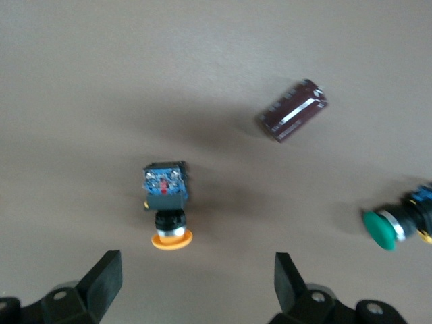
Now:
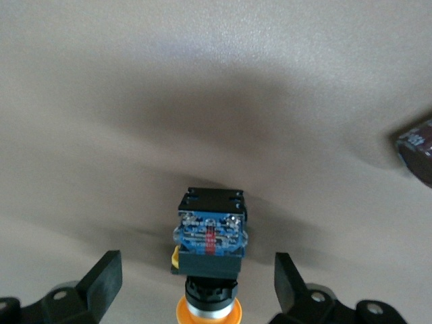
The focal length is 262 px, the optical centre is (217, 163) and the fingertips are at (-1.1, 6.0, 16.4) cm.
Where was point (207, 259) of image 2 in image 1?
[163, 198]
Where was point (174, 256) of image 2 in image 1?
[145, 201]
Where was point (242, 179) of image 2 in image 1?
[183, 154]
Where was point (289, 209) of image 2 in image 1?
[215, 169]
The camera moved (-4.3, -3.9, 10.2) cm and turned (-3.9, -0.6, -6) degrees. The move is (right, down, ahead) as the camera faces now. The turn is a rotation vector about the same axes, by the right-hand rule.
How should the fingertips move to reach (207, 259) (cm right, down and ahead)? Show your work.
Match in image 1: (163, 198)
Lens distortion: small
Corrected for the turn = (163, 198) rotated by (3.9, 0.6, 6) degrees = (164, 174)
Parallax in y = 174 - 259 = -85 px
Pixels from centre = 174 - 163 = 11 px
Depth = (focal length × move down - pixels from centre × move ahead) / parallax = (262 × (-3.9) - 11 × 10.2) / (-85) = (-1021.8 - 112.2) / (-85) = -1134 / (-85) = 13.3 cm
Right of the camera = (x - centre x) × depth / focal length = (207 - 217) × 13.3 / 262 = -0.5 cm
Down from the camera = (y - centre y) × depth / focal length = (259 - 163) × 13.3 / 262 = 4.9 cm
From the fingertips = (right, down, depth) - fingertips = (-0.5, 4.9, 13.3) - (-1.1, 6.0, 16.4) = (0.6, -1.1, -3.1) cm
If I closed now, would that point be between the fingertips? maybe
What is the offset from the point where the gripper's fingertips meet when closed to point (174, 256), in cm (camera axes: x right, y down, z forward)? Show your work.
Match in image 1: (145, 201)
Lens distortion: small
Corrected for the turn = (145, 201) rotated by (3.9, 0.6, 6) degrees = (146, 175)
Parallax in y = 175 - 256 = -81 px
Pixels from centre = 175 - 163 = 12 px
Depth = (focal length × move down - pixels from centre × move ahead) / parallax = (262 × (-3.9) - 12 × 10.2) / (-81) = (-1021.8 - 122.4) / (-81) = -1144.2 / (-81) = 14.1 cm
Right of the camera = (x - centre x) × depth / focal length = (174 - 217) × 14.1 / 262 = -2.3 cm
Down from the camera = (y - centre y) × depth / focal length = (256 - 163) × 14.1 / 262 = 5.0 cm
From the fingertips = (right, down, depth) - fingertips = (-2.3, 5.0, 14.1) - (-1.1, 6.0, 16.4) = (-1.2, -1.0, -2.3) cm
If I closed now, would that point be between the fingertips? maybe
